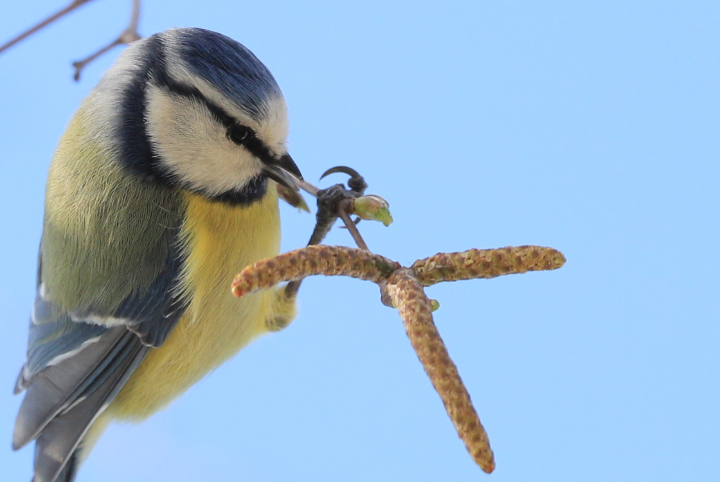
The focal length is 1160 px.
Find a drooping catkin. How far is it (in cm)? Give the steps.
Location: (439, 365)
Edge pixels: (396, 271), (490, 471)
Apparent size = sqrt((490 - 396)^2 + (471 - 271)^2) = 221 px
Real size ≈ 3.5 cm
Depth = focal length * real size / apparent size = 1160 * 3.5 / 221 = 18.4 cm
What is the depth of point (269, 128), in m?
0.251
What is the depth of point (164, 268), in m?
0.269
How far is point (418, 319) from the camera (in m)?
0.189
